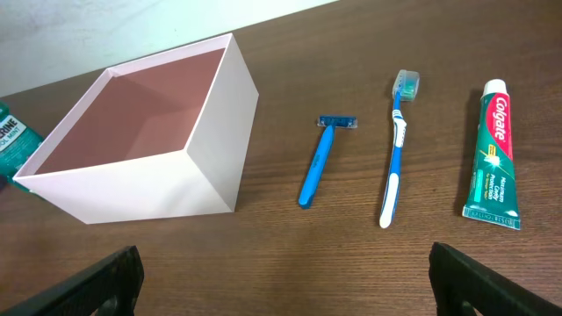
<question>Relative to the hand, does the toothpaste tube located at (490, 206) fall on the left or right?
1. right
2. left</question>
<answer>1. right</answer>
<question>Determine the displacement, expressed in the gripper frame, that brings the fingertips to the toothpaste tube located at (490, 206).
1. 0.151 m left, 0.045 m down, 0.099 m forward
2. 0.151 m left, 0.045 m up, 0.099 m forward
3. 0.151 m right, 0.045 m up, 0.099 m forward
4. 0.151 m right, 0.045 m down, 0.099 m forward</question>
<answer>4. 0.151 m right, 0.045 m down, 0.099 m forward</answer>
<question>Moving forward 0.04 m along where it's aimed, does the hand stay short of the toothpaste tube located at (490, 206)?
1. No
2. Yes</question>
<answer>2. Yes</answer>
